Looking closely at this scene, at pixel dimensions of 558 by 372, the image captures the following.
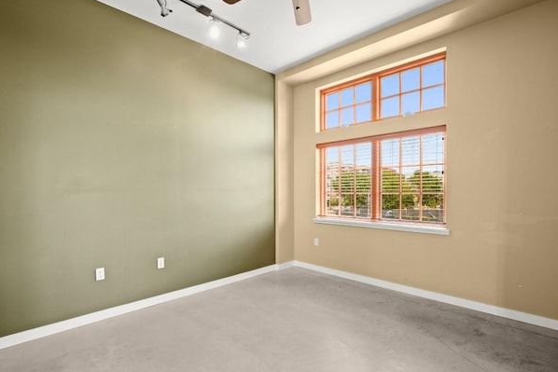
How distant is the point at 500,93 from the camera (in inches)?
109

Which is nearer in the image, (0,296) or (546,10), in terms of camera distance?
(0,296)

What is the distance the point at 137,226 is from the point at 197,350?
1.39 m

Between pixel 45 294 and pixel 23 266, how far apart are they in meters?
0.29

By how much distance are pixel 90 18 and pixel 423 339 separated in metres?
3.98

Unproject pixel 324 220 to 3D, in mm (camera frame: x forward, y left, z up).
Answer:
(4144, -647, -500)

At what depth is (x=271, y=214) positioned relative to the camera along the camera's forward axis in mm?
4300

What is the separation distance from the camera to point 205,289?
3414mm

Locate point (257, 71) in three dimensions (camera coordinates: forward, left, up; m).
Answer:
(4.12, 0.32, 1.64)

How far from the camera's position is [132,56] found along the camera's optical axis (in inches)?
113

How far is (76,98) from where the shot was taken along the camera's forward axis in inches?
99.5

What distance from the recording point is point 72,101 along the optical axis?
2.50m

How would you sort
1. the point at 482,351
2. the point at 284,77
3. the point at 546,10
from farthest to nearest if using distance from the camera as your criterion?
the point at 284,77 > the point at 546,10 > the point at 482,351

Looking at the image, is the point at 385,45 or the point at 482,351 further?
the point at 385,45

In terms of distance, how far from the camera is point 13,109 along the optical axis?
2.22 meters

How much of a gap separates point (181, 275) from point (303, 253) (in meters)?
1.94

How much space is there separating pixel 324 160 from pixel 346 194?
0.62 m

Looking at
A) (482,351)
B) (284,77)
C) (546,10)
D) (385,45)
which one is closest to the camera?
(482,351)

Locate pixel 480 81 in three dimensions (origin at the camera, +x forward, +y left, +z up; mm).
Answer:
(2886, -1967, 1022)

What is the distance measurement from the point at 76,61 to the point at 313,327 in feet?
10.3

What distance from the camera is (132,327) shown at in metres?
2.47

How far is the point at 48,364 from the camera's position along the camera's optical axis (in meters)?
1.95

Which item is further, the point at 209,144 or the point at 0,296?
the point at 209,144
